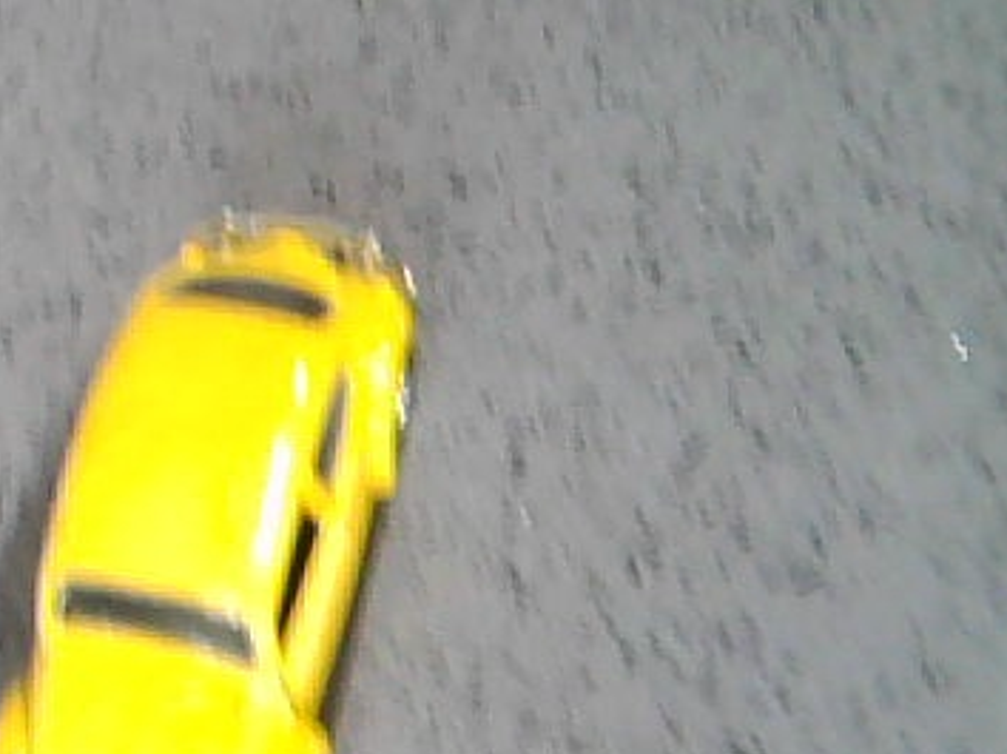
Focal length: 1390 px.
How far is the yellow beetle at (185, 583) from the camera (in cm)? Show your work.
Physical span ≈ 4.4 cm
Endpoints: (46, 548), (344, 623)
Span in pixels = √((344 - 46)² + (623 - 548)²) = 307 px
Distance from the camera = focal length × physical span / span in pixels = 1390 × 4.4 / 307 = 19.9 cm
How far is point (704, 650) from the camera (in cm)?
21.5
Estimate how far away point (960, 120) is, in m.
0.234
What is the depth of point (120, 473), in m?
0.195
